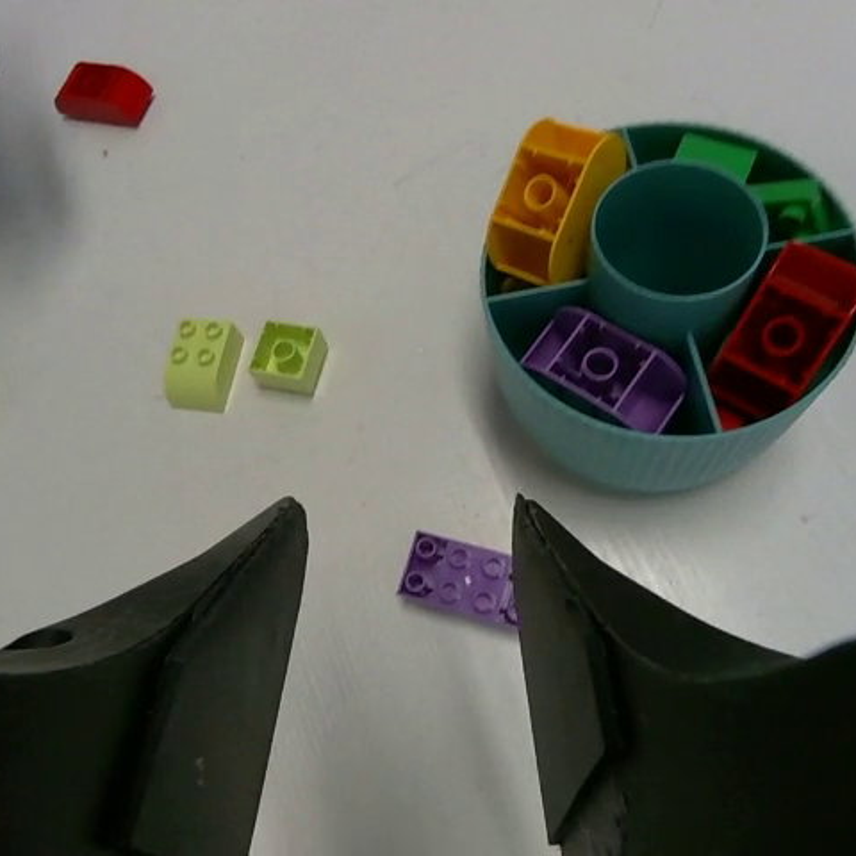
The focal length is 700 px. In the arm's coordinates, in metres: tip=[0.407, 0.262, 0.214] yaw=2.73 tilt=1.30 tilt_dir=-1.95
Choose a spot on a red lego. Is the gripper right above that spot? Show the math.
Red lego: at (812, 293)
Where the gripper would land: (470, 639)
Gap right in the image ≈ 0.135 m
Gap up in the image ≈ 0.107 m
Image right, in the arm's axes = (cos(yaw), sin(yaw)) = (cos(2.73), sin(2.73)) = (-0.916, 0.400)
Image up, in the arm's axes = (-sin(yaw), cos(yaw)) = (-0.400, -0.916)
Move = gap right × image right + gap up × image up = 0.135 × (-0.916, 0.400) + 0.107 × (-0.400, -0.916) = (-0.166, -0.044) m
New position = tip + move = (0.407, 0.262) + (-0.166, -0.044) = (0.241, 0.218) m
Length of the move = √((-0.166)² + (-0.044)²) = 0.172 m
Lined up (within 0.02 m)? 0.172 ≥ 0.02, so no
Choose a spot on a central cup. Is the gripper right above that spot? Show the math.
Central cup: at (680, 232)
Where the gripper would land: (470, 639)
Gap right in the image ≈ 0.095 m
Gap up in the image ≈ 0.147 m
Image right, in the arm's axes = (cos(yaw), sin(yaw)) = (cos(2.73), sin(2.73)) = (-0.916, 0.400)
Image up, in the arm's axes = (-sin(yaw), cos(yaw)) = (-0.400, -0.916)
Move = gap right × image right + gap up × image up = 0.095 × (-0.916, 0.400) + 0.147 × (-0.400, -0.916) = (-0.146, -0.097) m
New position = tip + move = (0.407, 0.262) + (-0.146, -0.097) = (0.261, 0.165) m
Length of the move = √((-0.146)² + (-0.097)²) = 0.175 m
Lined up (within 0.02 m)? 0.175 ≥ 0.02, so no
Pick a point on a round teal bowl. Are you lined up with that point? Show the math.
Round teal bowl: at (628, 289)
Where the gripper would land: (470, 639)
Gap right in the image ≈ 0.066 m
Gap up in the image ≈ 0.105 m
Image right, in the arm's axes = (cos(yaw), sin(yaw)) = (cos(2.73), sin(2.73)) = (-0.916, 0.400)
Image up, in the arm's axes = (-sin(yaw), cos(yaw)) = (-0.400, -0.916)
Move = gap right × image right + gap up × image up = 0.066 × (-0.916, 0.400) + 0.105 × (-0.400, -0.916) = (-0.102, -0.070) m
New position = tip + move = (0.407, 0.262) + (-0.102, -0.070) = (0.305, 0.192) m
Length of the move = √((-0.102)² + (-0.070)²) = 0.124 m
Lined up (within 0.02 m)? 0.124 ≥ 0.02, so no
